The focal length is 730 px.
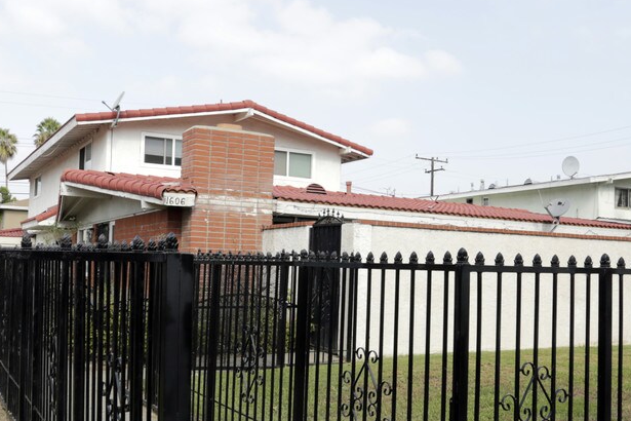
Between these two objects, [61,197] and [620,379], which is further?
[61,197]

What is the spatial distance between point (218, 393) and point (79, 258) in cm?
334

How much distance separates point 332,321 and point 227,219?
735 cm

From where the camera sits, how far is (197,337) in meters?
7.02

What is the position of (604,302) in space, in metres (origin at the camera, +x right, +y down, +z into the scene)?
(1.66, 0.52, 4.02)

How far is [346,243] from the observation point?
11562mm

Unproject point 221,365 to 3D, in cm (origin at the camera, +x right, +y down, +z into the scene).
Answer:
(-83, 137, 658)

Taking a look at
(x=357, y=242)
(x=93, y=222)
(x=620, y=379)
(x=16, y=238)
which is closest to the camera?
(x=620, y=379)

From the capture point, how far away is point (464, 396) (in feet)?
11.5

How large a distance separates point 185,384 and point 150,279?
45 centimetres

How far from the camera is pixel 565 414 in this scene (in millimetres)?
7556

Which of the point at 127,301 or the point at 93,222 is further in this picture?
the point at 93,222

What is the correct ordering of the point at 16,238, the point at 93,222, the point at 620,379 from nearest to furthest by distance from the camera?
the point at 620,379, the point at 93,222, the point at 16,238

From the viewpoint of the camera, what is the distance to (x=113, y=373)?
3.44 meters

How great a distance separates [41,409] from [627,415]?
6.10 m

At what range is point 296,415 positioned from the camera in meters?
5.09

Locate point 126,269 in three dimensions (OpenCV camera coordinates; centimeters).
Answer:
(-83, 27, 340)

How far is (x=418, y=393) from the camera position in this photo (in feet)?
28.8

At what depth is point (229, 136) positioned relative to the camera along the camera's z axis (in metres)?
12.4

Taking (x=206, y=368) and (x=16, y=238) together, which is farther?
(x=16, y=238)

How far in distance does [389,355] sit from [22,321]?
7.24 m

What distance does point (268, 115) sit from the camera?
2280 cm

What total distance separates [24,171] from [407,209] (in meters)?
18.5
